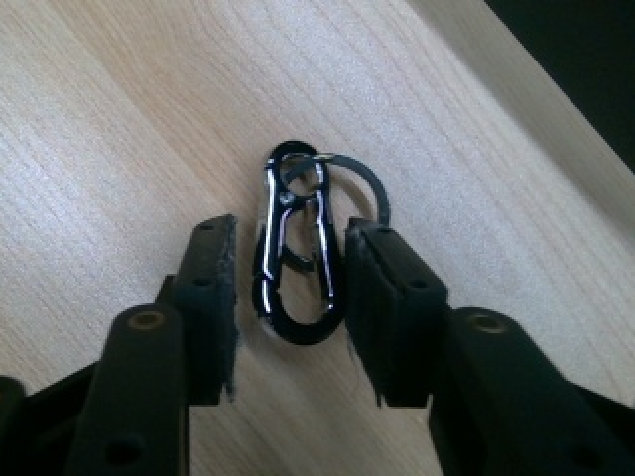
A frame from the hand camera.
Operator: In the real world, how wide is the dark carabiner, in cm? Just the number.
Robot: 1.7
Operator: How much distance separates the camera from the dark carabiner, in cm? Just the number.
Robot: 9.2
